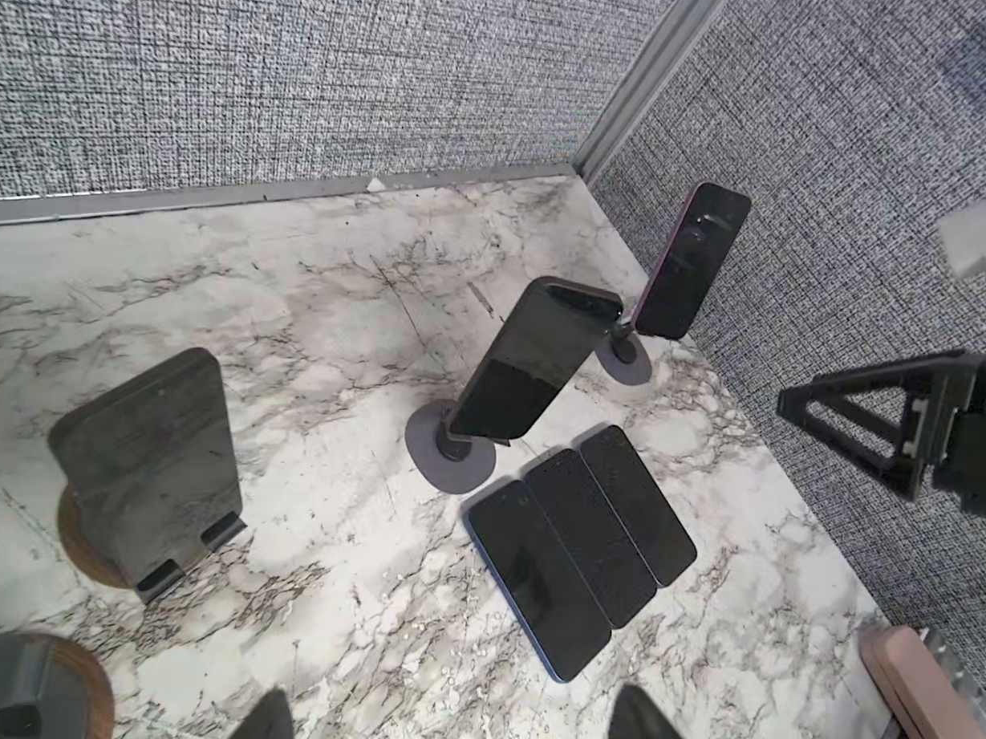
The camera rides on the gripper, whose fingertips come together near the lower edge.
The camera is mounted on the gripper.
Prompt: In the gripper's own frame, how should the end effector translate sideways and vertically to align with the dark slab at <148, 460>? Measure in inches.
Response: 5.3 in to the left / 1.6 in down

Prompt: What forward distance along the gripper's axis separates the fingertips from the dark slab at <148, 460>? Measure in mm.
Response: 151 mm

